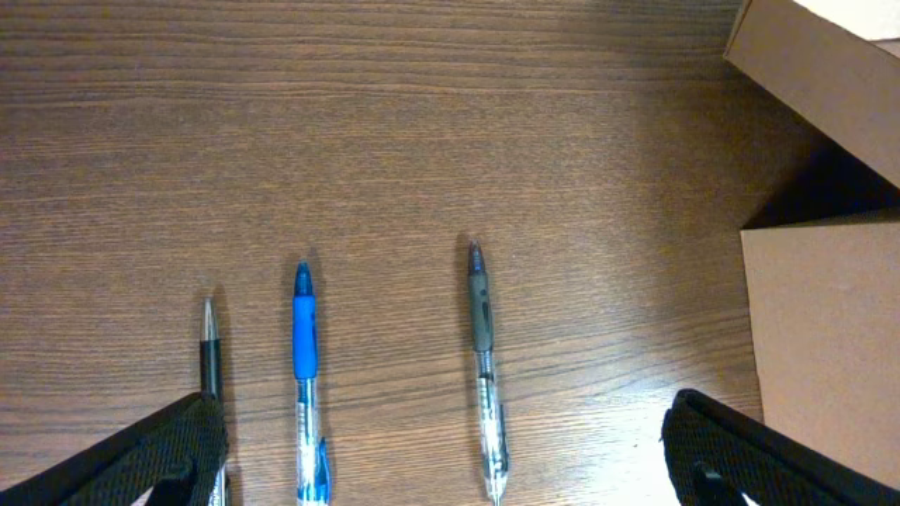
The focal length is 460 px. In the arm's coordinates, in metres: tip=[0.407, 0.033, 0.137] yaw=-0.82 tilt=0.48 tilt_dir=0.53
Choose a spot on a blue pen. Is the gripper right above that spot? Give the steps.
Blue pen: pixel (314, 479)
Spot straight below the gripper: (418, 320)
Offset right in the picture ≈ -0.052 m
Offset up in the picture ≈ -0.080 m
Picture right, in the arm's axes = (cos(yaw), sin(yaw)) = (cos(-0.82), sin(-0.82)) = (0.682, -0.731)
Picture up, in the arm's axes = (-sin(yaw), cos(yaw)) = (0.731, 0.682)
Move = offset right * picture right + offset up * picture up = -0.052 * (0.682, -0.731) + (-0.080) * (0.731, 0.682) = (-0.094, -0.017) m
New position = tip + move = (0.407, 0.033) + (-0.094, -0.017) = (0.313, 0.016) m
Length of the move = sqrt((-0.094)^2 + (-0.017)^2) = 0.096 m
Lined up (within 0.02 m)? 0.096 >= 0.02, so no
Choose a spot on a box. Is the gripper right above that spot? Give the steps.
Box: pixel (813, 48)
Spot straight below the gripper: (418, 320)
Offset right in the picture ≈ 0.170 m
Offset up in the picture ≈ 0.128 m
Picture right, in the arm's axes = (cos(yaw), sin(yaw)) = (cos(-0.82), sin(-0.82)) = (0.682, -0.731)
Picture up, in the arm's axes = (-sin(yaw), cos(yaw)) = (0.731, 0.682)
Move = offset right * picture right + offset up * picture up = 0.170 * (0.682, -0.731) + 0.128 * (0.731, 0.682) = (0.210, -0.037) m
New position = tip + move = (0.407, 0.033) + (0.210, -0.037) = (0.617, -0.004) m
Length of the move = sqrt(0.210^2 + (-0.037)^2) = 0.213 m
Lined up (within 0.02 m)? 0.213 >= 0.02, so no
